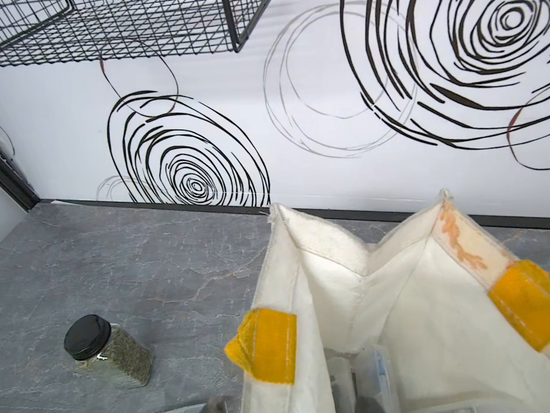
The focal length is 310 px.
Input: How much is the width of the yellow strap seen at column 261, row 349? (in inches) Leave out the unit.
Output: 1.6
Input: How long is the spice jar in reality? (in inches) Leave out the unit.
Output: 4.1
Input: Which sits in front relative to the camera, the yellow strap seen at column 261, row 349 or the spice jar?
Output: yellow strap
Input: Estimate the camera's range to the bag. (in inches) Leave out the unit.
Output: 8.8
